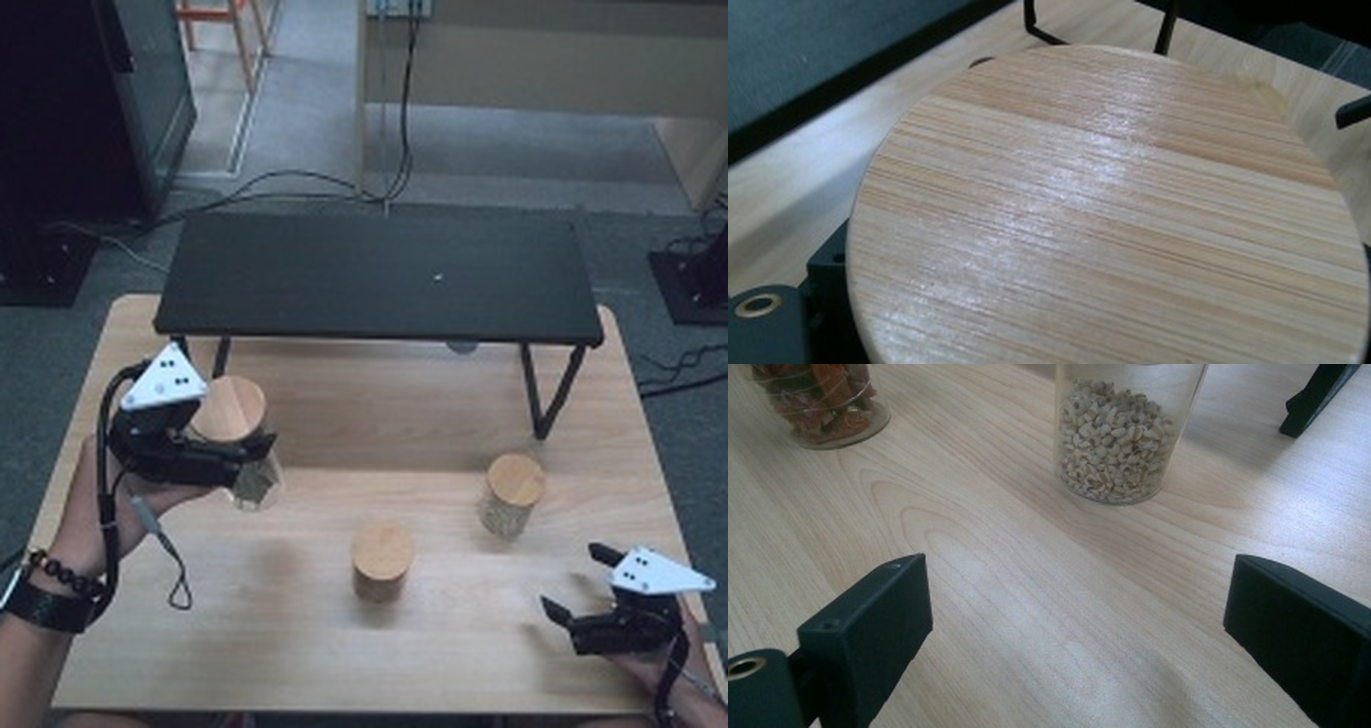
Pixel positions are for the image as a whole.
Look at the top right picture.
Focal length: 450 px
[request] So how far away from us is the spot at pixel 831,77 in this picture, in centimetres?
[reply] 21.1 centimetres.
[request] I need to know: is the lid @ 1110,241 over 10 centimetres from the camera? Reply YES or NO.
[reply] NO.
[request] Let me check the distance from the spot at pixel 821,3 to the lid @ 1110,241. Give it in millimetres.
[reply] 260 millimetres.
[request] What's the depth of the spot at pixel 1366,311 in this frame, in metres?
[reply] 0.066 metres.
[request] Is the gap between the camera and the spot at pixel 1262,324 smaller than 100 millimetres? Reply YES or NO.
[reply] YES.
